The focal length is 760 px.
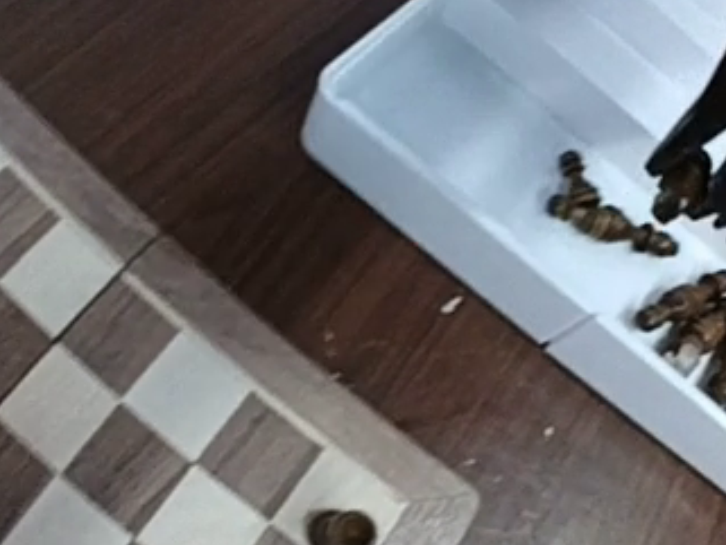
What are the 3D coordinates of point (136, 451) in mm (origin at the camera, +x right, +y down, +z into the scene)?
(-71, 55, 228)

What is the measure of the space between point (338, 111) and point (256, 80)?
0.201ft

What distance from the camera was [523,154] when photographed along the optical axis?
0.336m

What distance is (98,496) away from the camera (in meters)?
0.219

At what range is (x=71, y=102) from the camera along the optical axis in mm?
291

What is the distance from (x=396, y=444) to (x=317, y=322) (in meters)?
0.059

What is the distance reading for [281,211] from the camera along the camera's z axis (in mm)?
299

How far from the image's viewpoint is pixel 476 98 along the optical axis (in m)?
0.341

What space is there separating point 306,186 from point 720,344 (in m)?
0.198

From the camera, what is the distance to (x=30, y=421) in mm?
222

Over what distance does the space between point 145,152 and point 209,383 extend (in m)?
0.103

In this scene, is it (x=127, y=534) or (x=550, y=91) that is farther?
(x=550, y=91)

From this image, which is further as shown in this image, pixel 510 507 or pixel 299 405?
pixel 510 507

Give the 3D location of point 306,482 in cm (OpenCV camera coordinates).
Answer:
(-1.9, 6.7, 23.8)

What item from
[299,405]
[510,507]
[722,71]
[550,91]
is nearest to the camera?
[722,71]

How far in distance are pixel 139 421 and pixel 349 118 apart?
0.420 feet

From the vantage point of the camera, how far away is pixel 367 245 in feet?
0.996

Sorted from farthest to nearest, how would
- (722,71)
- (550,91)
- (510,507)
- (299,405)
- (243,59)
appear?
(550,91), (243,59), (510,507), (299,405), (722,71)

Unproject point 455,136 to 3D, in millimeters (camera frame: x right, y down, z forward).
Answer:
(40, -60, 329)

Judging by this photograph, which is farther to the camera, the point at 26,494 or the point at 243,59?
the point at 243,59

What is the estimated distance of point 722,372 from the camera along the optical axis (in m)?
0.310

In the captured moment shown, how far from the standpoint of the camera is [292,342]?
0.921 ft

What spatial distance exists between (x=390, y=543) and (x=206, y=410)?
7.2cm
